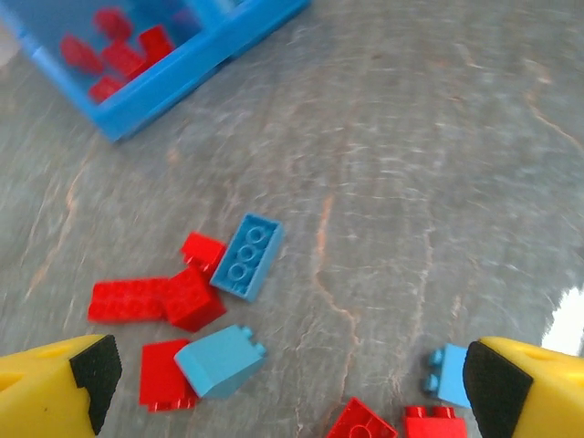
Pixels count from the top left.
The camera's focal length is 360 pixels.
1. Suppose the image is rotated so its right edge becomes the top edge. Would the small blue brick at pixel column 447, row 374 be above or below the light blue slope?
above
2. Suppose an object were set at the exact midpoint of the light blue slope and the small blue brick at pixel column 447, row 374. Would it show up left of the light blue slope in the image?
no
